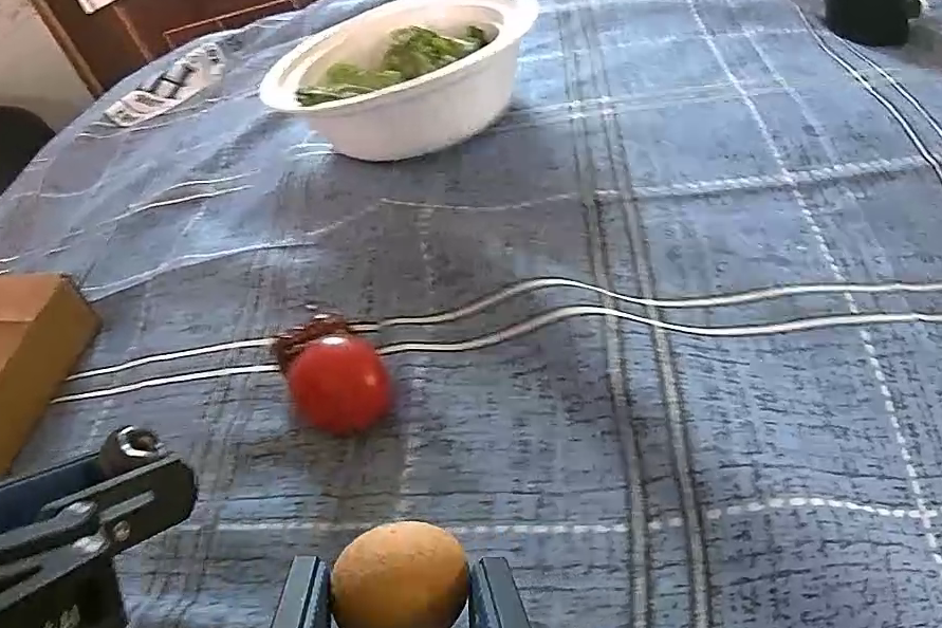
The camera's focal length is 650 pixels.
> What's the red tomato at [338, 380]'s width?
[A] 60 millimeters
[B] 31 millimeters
B
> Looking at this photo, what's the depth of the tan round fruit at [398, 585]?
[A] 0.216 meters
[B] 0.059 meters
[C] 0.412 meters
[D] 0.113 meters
D
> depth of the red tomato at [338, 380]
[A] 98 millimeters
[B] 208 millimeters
B
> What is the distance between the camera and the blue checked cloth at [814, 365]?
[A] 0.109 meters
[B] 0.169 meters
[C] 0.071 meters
B
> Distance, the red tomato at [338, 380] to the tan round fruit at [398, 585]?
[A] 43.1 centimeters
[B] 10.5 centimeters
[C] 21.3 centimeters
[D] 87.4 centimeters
B
